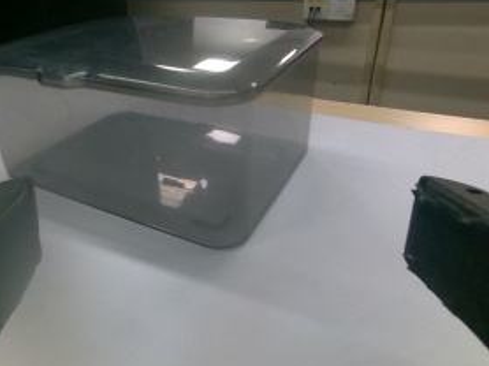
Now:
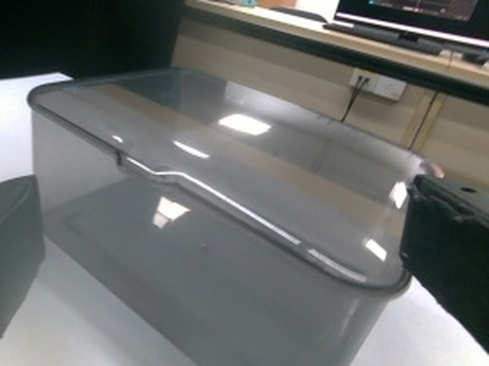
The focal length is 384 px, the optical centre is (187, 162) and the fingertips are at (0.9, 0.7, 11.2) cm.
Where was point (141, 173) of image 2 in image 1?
[57, 84]
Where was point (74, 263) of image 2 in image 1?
[61, 197]
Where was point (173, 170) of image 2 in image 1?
[78, 71]
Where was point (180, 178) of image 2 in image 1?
[84, 76]
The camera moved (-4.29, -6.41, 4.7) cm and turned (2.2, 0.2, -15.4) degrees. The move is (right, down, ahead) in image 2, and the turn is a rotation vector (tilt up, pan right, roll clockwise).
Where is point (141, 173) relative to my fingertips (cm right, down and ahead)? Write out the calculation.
In image 1: (57, 84)
Lens distortion: small
Corrected for the turn = (57, 84) rotated by (-2.2, -0.2, 15.4) degrees = (80, 67)
Parallax in y = 67 - 173 = -106 px
Pixels from centre = 67 - 162 = -95 px
Depth = (focal length * move down - pixels from centre * move ahead) / parallax = (384 * (-6.41) - (-95) * 4.7) / (-106) = (-2461.44 - (-446.5)) / (-106) = -2014.94 / (-106) = 19.0 cm
Right of the camera = (x - centre x) * depth / focal length = (141 - 187) * 19.0 / 384 = -2.3 cm
Down from the camera = (y - centre y) * depth / focal length = (173 - 162) * 19.0 / 384 = 0.5 cm
Offset = (right, down, depth) - fingertips = (-2.3, 0.5, 19.0) - (0.9, 0.7, 11.2) = (-3.2, -0.2, 7.8) cm
Between the fingers? no
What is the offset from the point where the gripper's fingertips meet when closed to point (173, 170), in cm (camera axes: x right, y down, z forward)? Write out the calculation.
In image 1: (78, 71)
Lens distortion: small
Corrected for the turn = (78, 71) rotated by (-2.2, -0.2, 15.4) degrees = (104, 61)
Parallax in y = 61 - 170 = -109 px
Pixels from centre = 61 - 162 = -101 px
Depth = (focal length * move down - pixels from centre * move ahead) / parallax = (384 * (-6.41) - (-101) * 4.7) / (-109) = (-2461.44 - (-474.7)) / (-109) = -1986.74 / (-109) = 18.2 cm
Right of the camera = (x - centre x) * depth / focal length = (173 - 187) * 18.2 / 384 = -0.7 cm
Down from the camera = (y - centre y) * depth / focal length = (170 - 162) * 18.2 / 384 = 0.4 cm
Offset = (right, down, depth) - fingertips = (-0.7, 0.4, 18.2) - (0.9, 0.7, 11.2) = (-1.6, -0.3, 7.0) cm
Between the fingers? no
